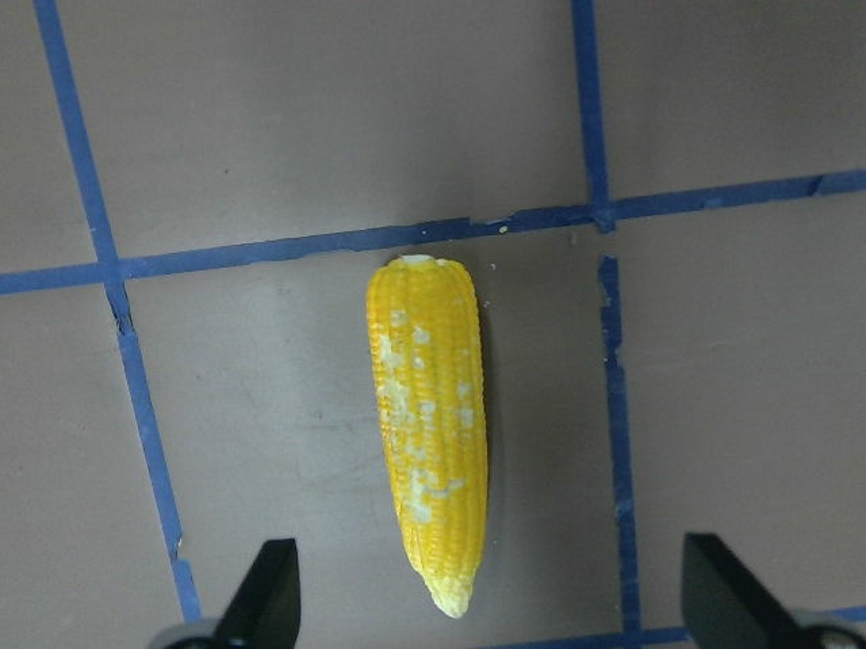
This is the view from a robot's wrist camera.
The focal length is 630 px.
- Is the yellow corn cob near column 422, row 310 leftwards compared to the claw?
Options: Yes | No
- Yes
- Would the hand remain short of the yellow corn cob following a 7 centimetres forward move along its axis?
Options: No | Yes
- Yes
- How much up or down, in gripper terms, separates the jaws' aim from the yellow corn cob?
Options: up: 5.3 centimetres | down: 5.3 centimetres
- up: 5.3 centimetres
